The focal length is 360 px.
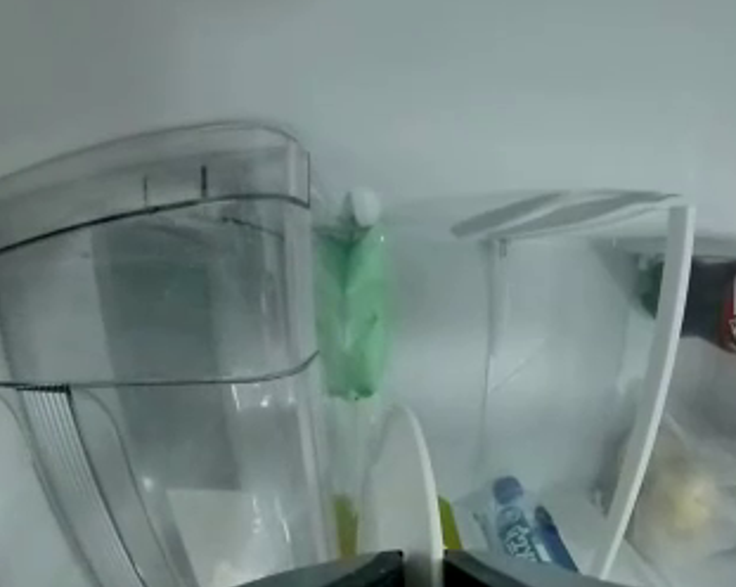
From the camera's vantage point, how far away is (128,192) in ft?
0.320

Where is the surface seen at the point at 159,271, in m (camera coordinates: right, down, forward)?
(-0.059, -0.008, 0.099)

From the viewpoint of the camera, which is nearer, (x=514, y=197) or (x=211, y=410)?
(x=211, y=410)

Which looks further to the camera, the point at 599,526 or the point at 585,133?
the point at 599,526

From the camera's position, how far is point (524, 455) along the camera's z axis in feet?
1.384

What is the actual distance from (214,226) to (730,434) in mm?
614

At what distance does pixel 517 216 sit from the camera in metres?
0.239

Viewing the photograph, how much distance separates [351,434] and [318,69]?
0.381m

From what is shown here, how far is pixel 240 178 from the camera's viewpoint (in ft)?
0.334

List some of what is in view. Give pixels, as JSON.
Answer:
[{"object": "clear bin", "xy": [159, 368]}]

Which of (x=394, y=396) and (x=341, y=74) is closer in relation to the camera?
(x=341, y=74)

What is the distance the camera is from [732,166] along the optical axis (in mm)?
84

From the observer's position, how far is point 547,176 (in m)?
0.146

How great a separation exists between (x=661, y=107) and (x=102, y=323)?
0.159 meters

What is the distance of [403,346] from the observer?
0.418 metres

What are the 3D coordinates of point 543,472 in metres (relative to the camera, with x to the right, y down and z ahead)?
(0.248, 0.250, 0.423)

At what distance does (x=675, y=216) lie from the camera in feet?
0.432

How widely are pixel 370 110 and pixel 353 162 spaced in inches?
1.98
